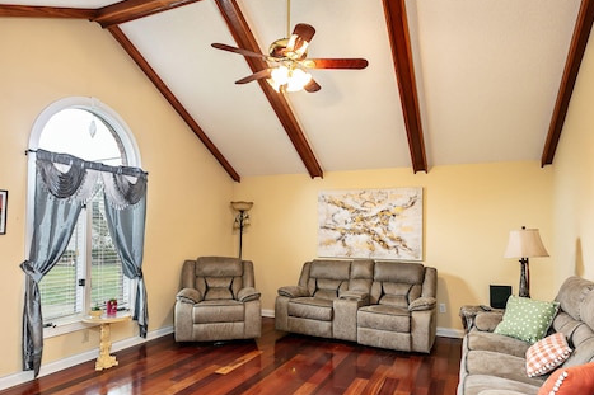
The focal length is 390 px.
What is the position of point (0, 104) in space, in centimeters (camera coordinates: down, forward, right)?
(-79, 339, -254)

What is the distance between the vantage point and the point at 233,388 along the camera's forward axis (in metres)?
3.33

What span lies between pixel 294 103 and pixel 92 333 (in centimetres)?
351

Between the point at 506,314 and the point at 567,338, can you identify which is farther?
the point at 506,314

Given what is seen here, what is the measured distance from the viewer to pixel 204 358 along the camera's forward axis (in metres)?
4.10

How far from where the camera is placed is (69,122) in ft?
13.6

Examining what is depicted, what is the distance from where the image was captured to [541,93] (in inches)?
165

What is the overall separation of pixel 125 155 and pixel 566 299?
185 inches

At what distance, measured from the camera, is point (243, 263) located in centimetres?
550

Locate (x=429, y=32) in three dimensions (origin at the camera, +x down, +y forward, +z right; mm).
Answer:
(-1546, 3784, 1243)

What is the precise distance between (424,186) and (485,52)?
6.81ft

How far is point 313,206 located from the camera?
616cm

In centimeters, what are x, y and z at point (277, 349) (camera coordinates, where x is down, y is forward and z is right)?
(180, 447, -23)

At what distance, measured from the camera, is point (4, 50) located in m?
3.44

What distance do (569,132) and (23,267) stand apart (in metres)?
5.52

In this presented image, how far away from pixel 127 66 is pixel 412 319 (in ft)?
14.6

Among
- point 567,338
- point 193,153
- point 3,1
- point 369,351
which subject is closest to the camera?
point 567,338

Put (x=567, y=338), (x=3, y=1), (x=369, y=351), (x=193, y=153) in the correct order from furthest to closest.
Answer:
1. (x=193, y=153)
2. (x=369, y=351)
3. (x=3, y=1)
4. (x=567, y=338)

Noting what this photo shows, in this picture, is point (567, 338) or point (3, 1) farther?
point (3, 1)

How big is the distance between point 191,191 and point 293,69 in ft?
10.1

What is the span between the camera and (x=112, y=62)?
177 inches

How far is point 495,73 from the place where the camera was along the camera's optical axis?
4.07 meters

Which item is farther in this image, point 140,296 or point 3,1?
point 140,296
